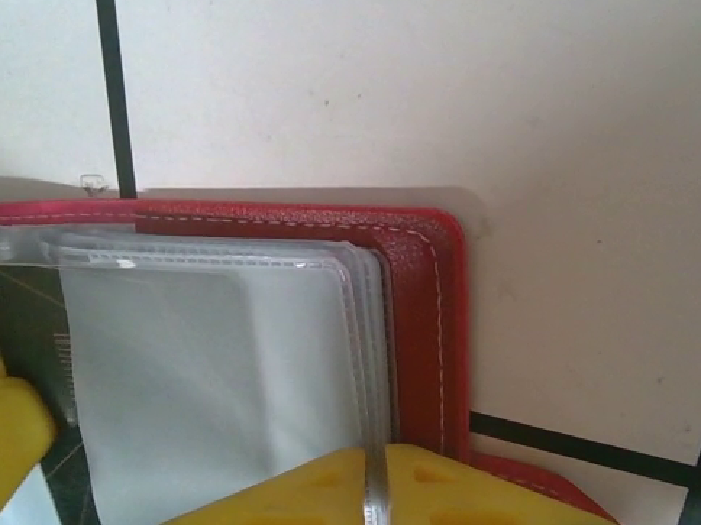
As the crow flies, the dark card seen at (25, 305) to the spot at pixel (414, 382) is 7.6 cm.
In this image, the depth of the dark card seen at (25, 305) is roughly 11.1 cm.
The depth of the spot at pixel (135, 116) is 9.8 cm.
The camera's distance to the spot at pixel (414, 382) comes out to 8.9 cm.
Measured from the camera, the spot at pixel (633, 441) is 8.2 cm away.
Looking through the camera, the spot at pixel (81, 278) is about 10.3 cm away.
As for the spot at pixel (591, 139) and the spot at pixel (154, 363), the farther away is the spot at pixel (154, 363).
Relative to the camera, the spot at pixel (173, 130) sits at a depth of 9.6 cm.
